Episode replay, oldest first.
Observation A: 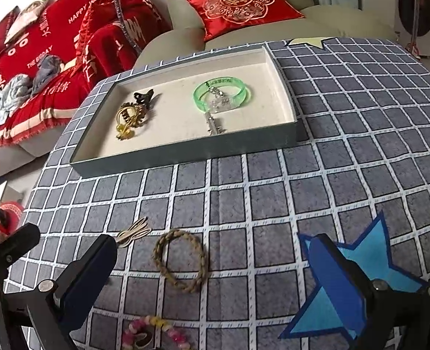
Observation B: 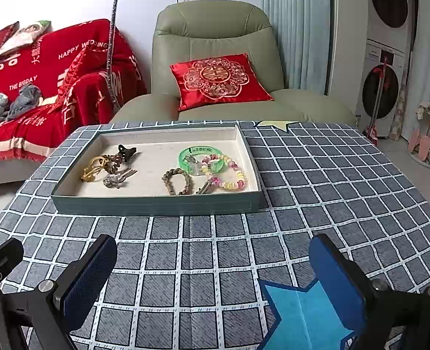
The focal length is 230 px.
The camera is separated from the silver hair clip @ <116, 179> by 0.330 m.
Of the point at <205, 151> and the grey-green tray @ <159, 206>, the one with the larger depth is the point at <205, 151>.
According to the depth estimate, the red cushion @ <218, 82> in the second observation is 0.954 m from the camera.
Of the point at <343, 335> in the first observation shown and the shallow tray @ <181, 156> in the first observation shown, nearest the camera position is the point at <343, 335> in the first observation shown.
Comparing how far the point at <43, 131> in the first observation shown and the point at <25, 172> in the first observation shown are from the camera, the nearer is the point at <43, 131> in the first observation shown.
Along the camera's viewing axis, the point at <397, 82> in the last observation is 1.399 m out.
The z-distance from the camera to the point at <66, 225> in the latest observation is 0.261 m.
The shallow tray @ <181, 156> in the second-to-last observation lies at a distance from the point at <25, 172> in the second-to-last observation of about 1.832 m.
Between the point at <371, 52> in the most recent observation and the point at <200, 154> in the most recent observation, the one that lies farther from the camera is the point at <371, 52> in the most recent observation.
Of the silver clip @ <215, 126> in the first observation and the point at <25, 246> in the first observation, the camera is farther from the silver clip @ <215, 126> in the first observation.
